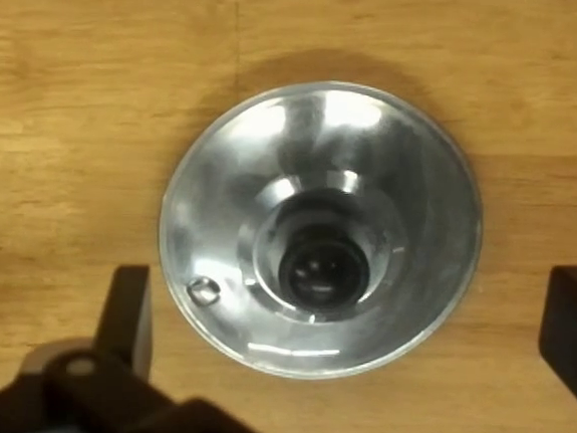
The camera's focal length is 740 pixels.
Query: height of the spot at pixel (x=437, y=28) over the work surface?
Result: 0.0 cm
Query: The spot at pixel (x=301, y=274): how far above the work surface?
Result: 2.3 cm
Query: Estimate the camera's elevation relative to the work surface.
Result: 21.2 cm
